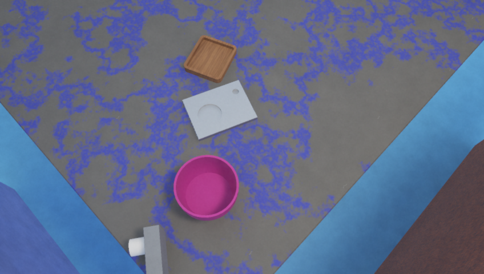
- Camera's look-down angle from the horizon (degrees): 65 deg
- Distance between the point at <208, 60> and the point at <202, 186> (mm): 261mm
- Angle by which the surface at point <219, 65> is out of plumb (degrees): 90 deg
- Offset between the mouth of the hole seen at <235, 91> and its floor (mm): 6mm
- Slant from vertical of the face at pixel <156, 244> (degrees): 90 deg
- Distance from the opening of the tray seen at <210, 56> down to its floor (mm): 8mm
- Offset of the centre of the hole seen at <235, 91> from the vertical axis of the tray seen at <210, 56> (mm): 92mm
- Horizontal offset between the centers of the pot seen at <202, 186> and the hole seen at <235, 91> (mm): 204mm
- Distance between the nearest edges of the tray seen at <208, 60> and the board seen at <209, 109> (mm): 13mm
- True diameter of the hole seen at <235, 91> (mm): 12mm
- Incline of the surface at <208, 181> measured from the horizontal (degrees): 0 deg
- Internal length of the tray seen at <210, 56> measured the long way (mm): 78mm
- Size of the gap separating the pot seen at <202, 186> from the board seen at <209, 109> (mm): 55mm
